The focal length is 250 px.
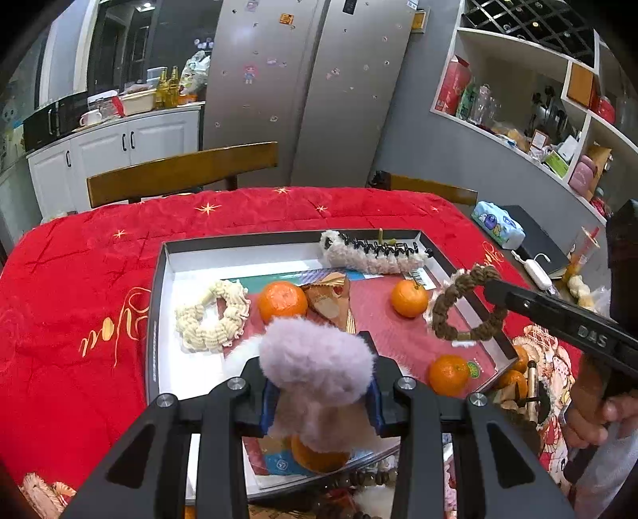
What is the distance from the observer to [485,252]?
39.8cm

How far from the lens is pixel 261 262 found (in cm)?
24.5

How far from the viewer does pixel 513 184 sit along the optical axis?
63.5 centimetres

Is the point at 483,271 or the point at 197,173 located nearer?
the point at 483,271

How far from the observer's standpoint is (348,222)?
0.356m

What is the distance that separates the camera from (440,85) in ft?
2.535

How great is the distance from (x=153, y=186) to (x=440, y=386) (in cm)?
63.8

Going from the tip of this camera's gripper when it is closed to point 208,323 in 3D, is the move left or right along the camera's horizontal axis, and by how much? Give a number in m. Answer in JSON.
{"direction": "left", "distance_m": 0.090}

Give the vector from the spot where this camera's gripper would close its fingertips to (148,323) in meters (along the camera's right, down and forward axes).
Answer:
(-0.120, 0.001, 0.009)

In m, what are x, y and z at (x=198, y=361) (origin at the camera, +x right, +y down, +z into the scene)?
(-0.095, 0.069, 0.165)

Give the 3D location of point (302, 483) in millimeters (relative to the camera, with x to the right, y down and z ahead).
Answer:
(-10, 114, 97)

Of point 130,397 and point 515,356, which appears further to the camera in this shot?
point 515,356

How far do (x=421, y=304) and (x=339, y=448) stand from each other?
170mm

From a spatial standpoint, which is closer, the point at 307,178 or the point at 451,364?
the point at 451,364

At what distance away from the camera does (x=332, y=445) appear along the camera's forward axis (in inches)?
3.41

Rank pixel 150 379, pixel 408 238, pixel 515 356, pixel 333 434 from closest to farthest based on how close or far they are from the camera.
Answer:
pixel 333 434
pixel 150 379
pixel 515 356
pixel 408 238

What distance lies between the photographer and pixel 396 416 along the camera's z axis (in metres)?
0.067

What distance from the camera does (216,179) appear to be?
1.805ft

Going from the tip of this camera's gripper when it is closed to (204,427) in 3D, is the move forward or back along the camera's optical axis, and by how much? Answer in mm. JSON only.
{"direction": "back", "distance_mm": 75}

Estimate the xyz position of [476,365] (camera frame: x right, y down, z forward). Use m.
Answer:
(0.164, 0.096, 0.204)

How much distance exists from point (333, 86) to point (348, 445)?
120.8cm

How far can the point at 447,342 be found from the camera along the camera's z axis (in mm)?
222

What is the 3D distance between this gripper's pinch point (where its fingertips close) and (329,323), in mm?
82

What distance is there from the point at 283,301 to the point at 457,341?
0.483 feet

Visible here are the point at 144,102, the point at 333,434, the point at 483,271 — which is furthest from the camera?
the point at 144,102

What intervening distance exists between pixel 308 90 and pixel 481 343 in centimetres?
111.0

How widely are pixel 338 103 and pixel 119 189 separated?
0.981 m
